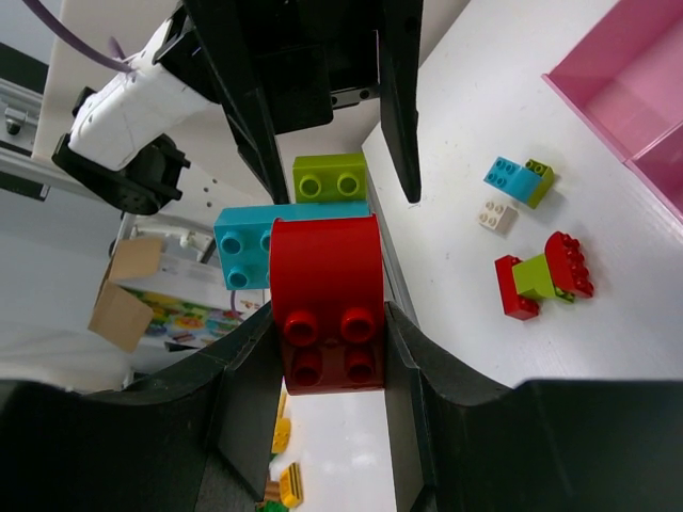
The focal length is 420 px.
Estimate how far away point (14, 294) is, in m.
2.340
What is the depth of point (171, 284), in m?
0.920
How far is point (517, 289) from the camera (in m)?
0.424
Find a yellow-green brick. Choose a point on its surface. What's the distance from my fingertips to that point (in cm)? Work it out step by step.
Where the fingertips would meet: pixel (334, 307), depth ≈ 14.9 cm
Yellow-green brick: pixel (326, 178), depth ≈ 17.7 cm
Ahead = object depth − fingertip depth = 17.7 − 14.9 = 2.8 cm
Right of the fingertips ≈ -0.5 cm
Down from the fingertips ≈ -5.1 cm
Distance = √(ahead² + right² + down²) = √(2.8² + (-0.5)² + (-5.1)²) = 5.8 cm
